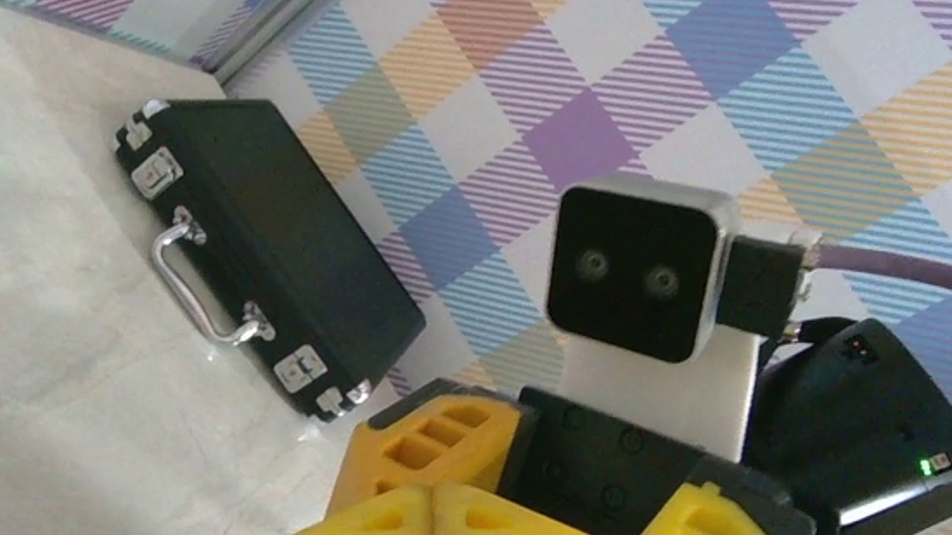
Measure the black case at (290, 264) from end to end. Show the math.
Real size ≈ 28.6 cm
Endpoints: (172, 100), (375, 383)
Apparent size = √((375 - 172)² + (383 - 100)²) = 348 px
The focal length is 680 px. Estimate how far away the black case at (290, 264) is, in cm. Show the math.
Depth = focal length · real size / apparent size = 680 · 28.6 / 348 = 55.9 cm
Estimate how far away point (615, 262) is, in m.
0.172
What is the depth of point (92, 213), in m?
0.506
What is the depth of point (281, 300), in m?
0.543
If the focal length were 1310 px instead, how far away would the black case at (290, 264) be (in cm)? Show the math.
Depth = focal length · real size / apparent size = 1310 · 28.6 / 348 = 107.7 cm
